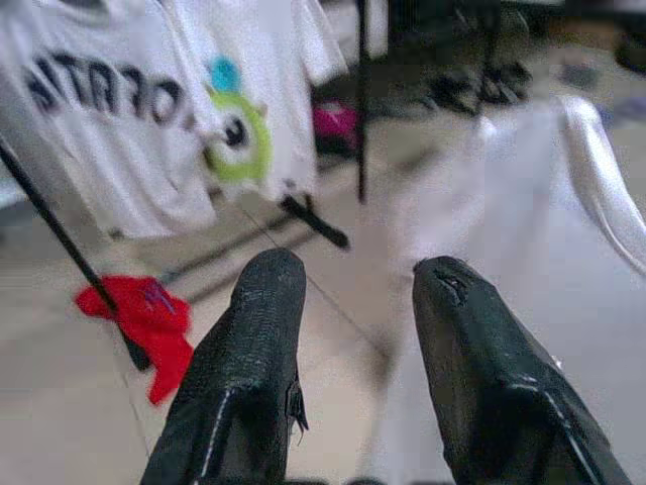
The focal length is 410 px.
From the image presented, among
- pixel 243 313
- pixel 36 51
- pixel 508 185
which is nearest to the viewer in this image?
pixel 243 313

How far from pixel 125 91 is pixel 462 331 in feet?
2.877

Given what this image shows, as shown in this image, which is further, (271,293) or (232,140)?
(232,140)

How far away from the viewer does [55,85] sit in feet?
2.587

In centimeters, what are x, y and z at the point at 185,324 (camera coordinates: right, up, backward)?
(-35.1, -20.5, -102.0)

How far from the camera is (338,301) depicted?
107.1 cm

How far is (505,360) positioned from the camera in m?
0.062

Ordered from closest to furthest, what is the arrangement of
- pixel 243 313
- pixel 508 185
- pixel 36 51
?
pixel 243 313 → pixel 508 185 → pixel 36 51

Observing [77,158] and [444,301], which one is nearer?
[444,301]

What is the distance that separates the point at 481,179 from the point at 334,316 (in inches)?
30.92

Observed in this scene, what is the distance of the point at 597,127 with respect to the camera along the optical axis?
0.238m

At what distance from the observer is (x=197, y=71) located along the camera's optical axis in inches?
30.53

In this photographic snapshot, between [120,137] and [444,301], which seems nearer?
[444,301]

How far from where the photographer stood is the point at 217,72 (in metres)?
0.966

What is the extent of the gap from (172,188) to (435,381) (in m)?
0.893

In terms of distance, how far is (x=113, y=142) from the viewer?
0.849 m

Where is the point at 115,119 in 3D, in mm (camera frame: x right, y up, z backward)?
(-423, 246, -819)

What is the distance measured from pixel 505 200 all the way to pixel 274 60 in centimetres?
79.5

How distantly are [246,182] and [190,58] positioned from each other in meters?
0.416

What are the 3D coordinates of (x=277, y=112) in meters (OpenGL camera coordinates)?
(-0.121, 0.316, -1.002)

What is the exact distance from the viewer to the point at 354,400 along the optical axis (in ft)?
2.868

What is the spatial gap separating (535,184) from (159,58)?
0.713 m

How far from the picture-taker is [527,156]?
0.873ft
